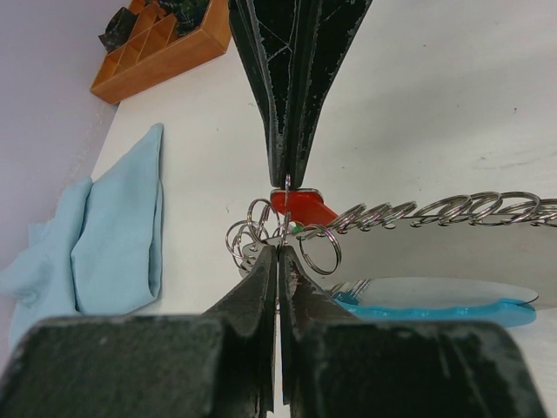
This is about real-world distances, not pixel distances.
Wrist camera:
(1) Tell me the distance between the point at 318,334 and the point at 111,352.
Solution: 2.0 cm.
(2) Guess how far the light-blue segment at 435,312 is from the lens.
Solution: 21.0 cm.
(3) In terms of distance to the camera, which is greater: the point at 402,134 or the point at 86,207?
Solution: The point at 86,207.
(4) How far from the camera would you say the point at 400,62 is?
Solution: 30.3 cm.
